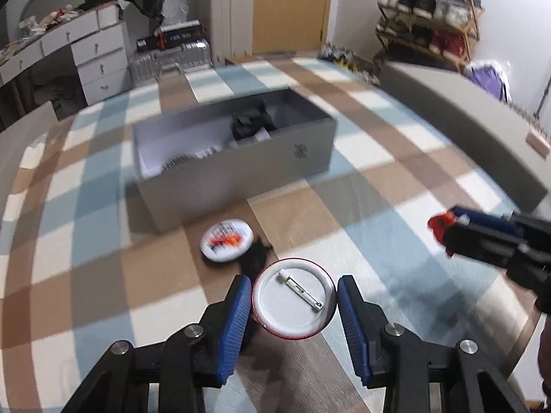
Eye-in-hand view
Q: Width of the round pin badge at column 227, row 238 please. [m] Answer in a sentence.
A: From the image, the width of the round pin badge at column 227, row 238 is estimated at 0.043 m.
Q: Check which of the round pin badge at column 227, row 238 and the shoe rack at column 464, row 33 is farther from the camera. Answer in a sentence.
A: For the round pin badge at column 227, row 238 versus the shoe rack at column 464, row 33, the deeper object is the shoe rack.
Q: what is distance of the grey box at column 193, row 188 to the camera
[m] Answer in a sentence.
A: The z-distance from the camera to the grey box at column 193, row 188 is 0.188 m.
